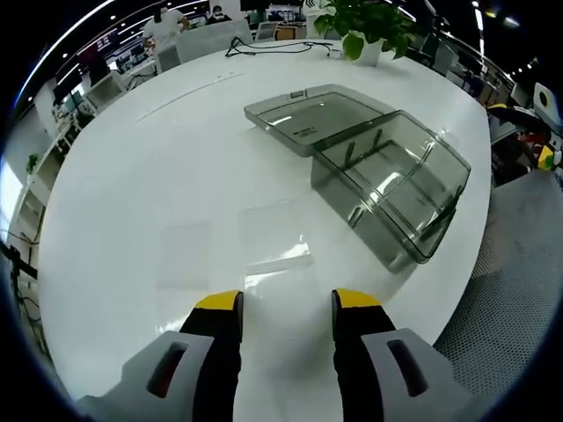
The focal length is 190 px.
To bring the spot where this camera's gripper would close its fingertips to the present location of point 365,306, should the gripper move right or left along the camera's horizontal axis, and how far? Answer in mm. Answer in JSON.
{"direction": "right", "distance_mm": 37}

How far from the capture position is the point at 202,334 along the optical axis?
62 mm

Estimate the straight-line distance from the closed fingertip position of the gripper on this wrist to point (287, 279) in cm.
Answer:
1.5

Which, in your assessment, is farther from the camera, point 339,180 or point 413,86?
point 413,86

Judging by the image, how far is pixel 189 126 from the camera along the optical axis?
9.31 inches

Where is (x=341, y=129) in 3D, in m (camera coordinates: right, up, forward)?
(0.057, 0.083, 0.173)

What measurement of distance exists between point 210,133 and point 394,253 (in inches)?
9.77

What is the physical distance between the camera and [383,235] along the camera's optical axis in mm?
112

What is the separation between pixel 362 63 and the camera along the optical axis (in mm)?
434

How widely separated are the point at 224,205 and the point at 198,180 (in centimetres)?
4.8

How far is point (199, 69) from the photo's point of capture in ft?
1.503

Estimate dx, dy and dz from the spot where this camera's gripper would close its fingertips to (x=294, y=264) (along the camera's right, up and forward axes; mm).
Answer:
(3, 19, 18)

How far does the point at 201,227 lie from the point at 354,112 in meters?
0.216

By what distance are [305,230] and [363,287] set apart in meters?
0.065

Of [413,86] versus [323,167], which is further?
[413,86]

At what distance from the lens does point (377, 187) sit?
0.550 feet

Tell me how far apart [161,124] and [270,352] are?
0.365m

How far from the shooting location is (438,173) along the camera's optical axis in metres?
0.171

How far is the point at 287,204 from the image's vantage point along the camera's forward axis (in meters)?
0.160

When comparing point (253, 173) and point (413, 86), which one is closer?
point (253, 173)

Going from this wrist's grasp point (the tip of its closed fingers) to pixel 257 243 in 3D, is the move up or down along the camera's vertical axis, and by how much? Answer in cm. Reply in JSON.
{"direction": "up", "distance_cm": 3.3}

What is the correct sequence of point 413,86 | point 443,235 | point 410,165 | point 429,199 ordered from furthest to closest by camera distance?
point 413,86 → point 410,165 → point 429,199 → point 443,235

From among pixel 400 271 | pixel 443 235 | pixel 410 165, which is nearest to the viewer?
pixel 443 235

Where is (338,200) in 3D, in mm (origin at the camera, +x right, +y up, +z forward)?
(42, 9, 146)

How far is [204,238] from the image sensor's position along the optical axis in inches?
5.67

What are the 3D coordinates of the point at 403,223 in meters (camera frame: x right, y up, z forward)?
(0.108, -0.012, 0.147)

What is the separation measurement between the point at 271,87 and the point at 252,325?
367 millimetres
